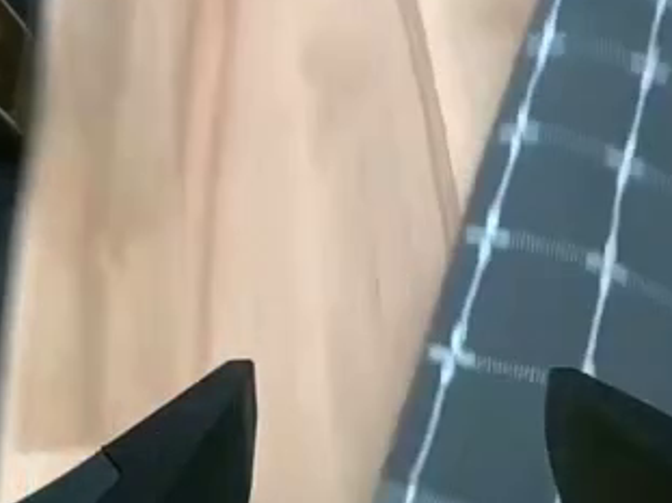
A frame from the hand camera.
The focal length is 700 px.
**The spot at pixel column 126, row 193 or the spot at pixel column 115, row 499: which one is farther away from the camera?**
spot at pixel column 126, row 193

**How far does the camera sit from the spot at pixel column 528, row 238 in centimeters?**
20.7

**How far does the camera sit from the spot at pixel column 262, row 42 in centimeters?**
25.5

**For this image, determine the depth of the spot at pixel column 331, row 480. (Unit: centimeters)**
18.2

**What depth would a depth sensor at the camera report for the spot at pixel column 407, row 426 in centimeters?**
18.6

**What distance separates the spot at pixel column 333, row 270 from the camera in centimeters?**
21.0

